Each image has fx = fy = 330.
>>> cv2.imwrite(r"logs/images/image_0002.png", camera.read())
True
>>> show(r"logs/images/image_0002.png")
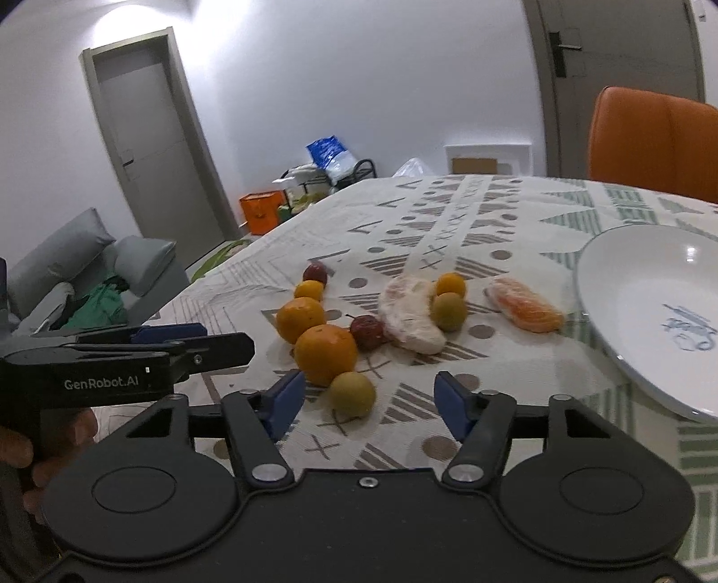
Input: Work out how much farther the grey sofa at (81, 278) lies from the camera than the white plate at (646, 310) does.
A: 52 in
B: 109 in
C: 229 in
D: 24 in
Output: A: 52 in
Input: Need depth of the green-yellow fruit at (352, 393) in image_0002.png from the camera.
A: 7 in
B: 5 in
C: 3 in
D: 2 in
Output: A: 7 in
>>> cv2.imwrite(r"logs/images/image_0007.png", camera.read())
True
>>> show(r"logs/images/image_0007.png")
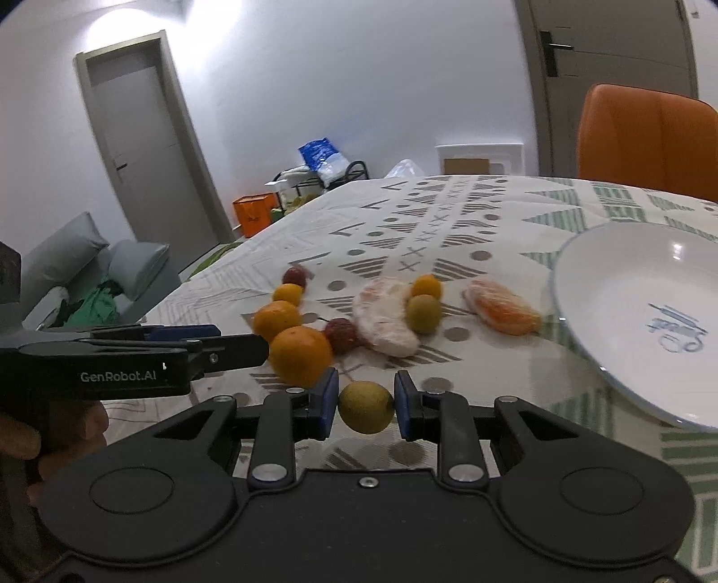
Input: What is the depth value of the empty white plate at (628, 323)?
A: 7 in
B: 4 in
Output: A: 7 in
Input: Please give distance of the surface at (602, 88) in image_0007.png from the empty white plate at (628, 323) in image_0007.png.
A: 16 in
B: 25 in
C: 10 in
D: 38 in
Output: B: 25 in
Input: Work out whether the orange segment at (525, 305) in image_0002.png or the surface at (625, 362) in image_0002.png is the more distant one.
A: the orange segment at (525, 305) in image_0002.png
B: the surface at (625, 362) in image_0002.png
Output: A: the orange segment at (525, 305) in image_0002.png
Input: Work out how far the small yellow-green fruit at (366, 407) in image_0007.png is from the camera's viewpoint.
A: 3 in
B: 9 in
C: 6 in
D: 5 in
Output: D: 5 in
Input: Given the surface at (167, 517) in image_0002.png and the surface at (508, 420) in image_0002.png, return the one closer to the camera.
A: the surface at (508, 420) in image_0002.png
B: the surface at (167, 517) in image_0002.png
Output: B: the surface at (167, 517) in image_0002.png
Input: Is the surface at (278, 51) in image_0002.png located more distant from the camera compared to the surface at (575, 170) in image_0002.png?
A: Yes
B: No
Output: A: Yes
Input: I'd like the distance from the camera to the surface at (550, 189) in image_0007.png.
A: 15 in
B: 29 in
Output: A: 15 in
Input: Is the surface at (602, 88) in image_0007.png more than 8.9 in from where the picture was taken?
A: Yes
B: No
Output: A: Yes
